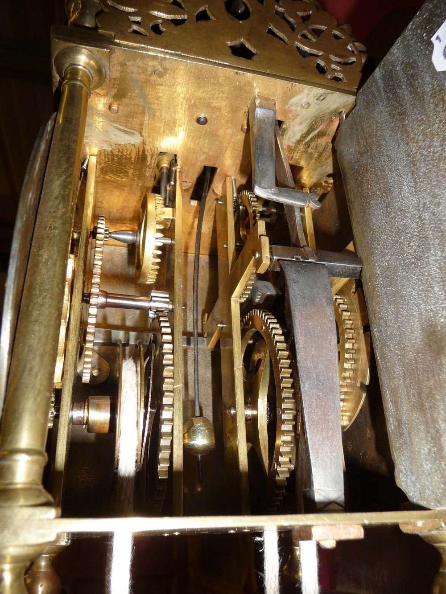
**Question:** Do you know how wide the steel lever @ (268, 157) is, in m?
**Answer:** 0.011 meters

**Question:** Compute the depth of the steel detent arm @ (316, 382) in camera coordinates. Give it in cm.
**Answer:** 26.5 centimeters

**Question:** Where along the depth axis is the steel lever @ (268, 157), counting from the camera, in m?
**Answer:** 0.304 meters

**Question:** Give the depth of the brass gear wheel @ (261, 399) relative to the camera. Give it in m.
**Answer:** 0.301 meters

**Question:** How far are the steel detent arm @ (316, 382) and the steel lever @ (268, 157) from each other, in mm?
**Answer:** 104 millimeters

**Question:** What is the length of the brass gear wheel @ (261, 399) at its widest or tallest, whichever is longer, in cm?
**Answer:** 8.5 centimeters

